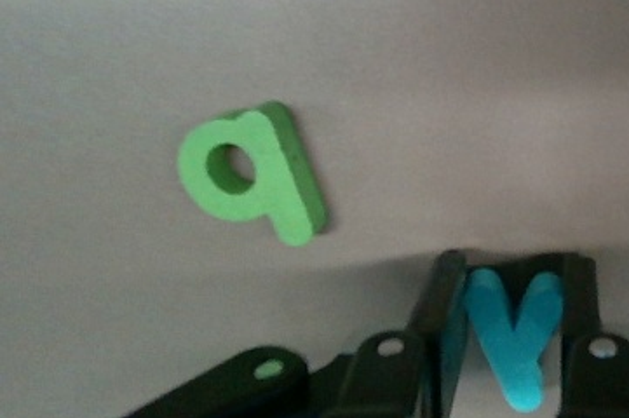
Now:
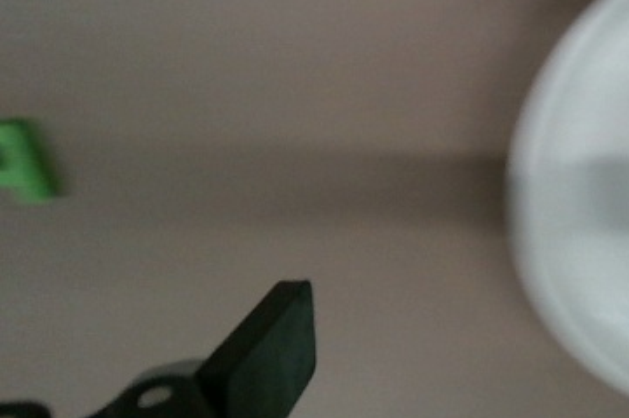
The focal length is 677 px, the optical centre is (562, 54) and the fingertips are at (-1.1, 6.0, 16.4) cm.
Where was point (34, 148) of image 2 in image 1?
[292, 148]
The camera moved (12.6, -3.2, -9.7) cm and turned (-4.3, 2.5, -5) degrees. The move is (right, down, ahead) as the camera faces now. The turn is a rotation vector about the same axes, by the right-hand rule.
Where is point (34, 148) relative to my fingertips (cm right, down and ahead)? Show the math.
Same point in image 1: (292, 148)
Lens distortion: small
With the camera's turn undone = (292, 148) rotated by (4.3, -2.5, 5) degrees = (254, 73)
Disparity in x = 254 - 34 = 220 px
Pixels from centre = 254 - 562 = -308 px
Depth = (focal length · move right - pixels from centre · move ahead) / disparity = (677 · 12.6 - (-308) · (-9.7)) / 220 = (8530.2 - 2987.6) / 220 = 5542.6 / 220 = 25.2 cm
Right of the camera ≈ -19.9 cm
Down from the camera ≈ 3.5 cm
From the fingertips = (right, down, depth) - fingertips = (-19.9, 3.5, 25.2) - (-1.1, 6.0, 16.4) = (-18.8, -2.5, 8.8) cm
Between the fingers? no
